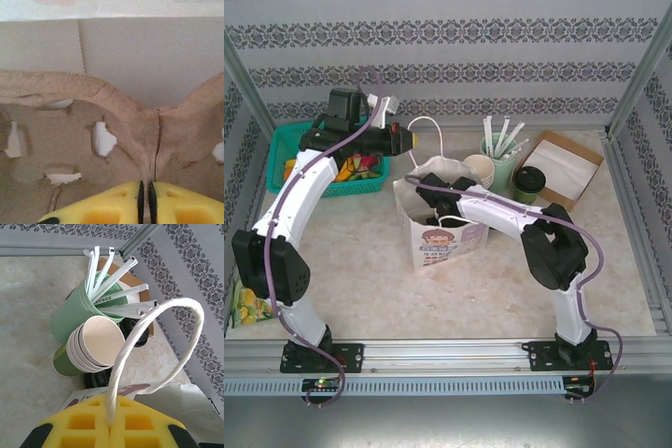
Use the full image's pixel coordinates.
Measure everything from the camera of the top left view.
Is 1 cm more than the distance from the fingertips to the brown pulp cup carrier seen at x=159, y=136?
No
